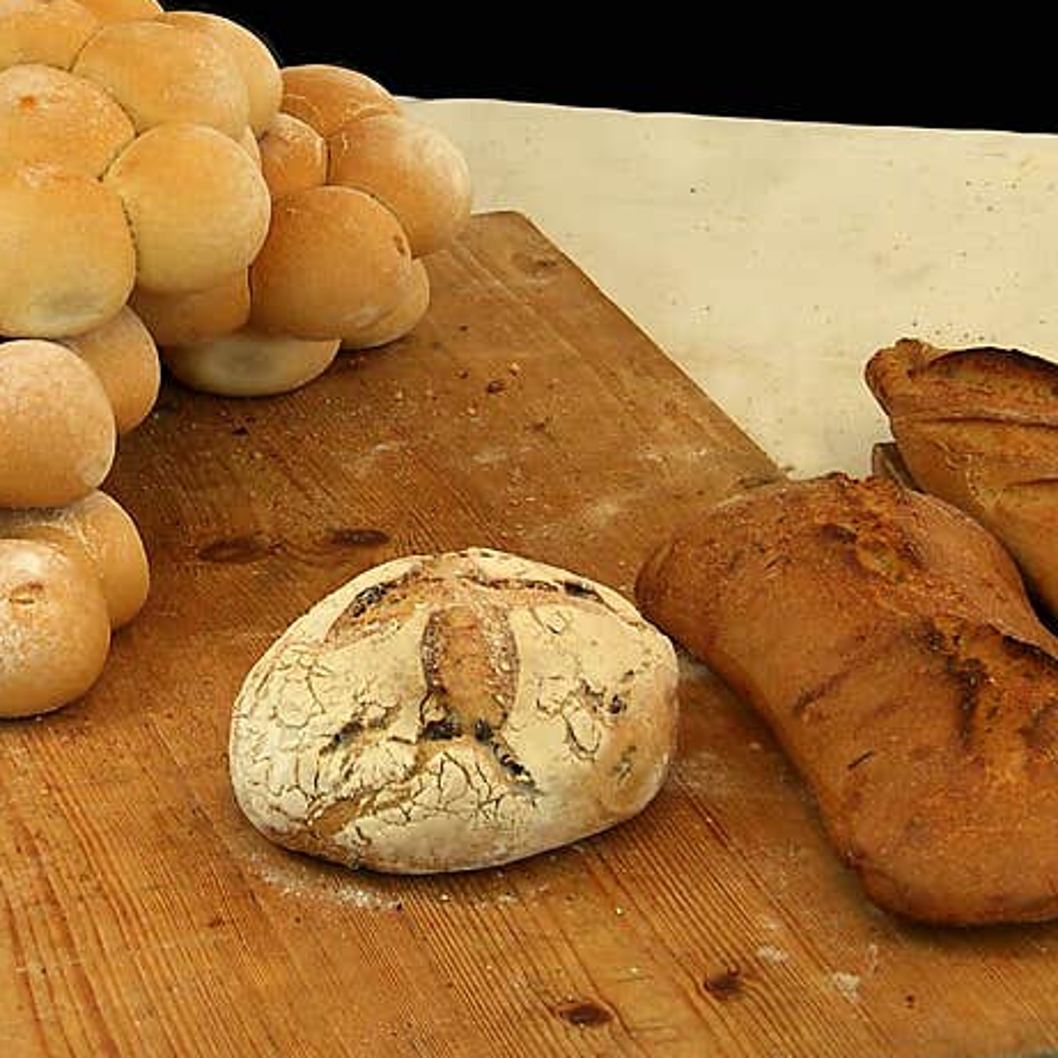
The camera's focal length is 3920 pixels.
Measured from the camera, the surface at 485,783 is one hundred fifty-five centimetres away.
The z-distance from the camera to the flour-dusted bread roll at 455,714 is one hundred fifty-six centimetres.
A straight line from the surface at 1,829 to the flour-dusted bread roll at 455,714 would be nineteen centimetres long.
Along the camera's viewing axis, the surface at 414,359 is one hundred ninety-nine centimetres out.
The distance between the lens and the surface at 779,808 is one hundred sixty-two centimetres.
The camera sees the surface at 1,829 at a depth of one hundred fifty-nine centimetres.
